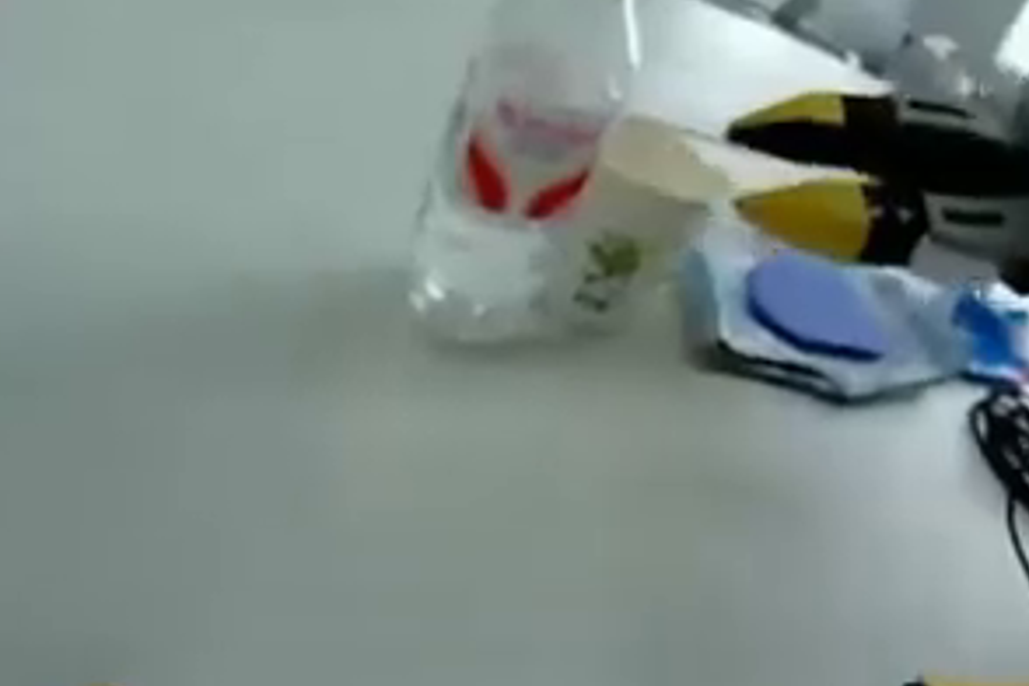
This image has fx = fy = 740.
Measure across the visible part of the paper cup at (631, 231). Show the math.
Real span ≈ 10.2 cm
Opposite edges: (580, 328), (684, 133)
Apparent span = √((684 - 580)² + (328 - 133)²) = 221 px
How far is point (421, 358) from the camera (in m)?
0.29
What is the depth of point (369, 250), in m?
0.33
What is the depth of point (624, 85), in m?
0.24
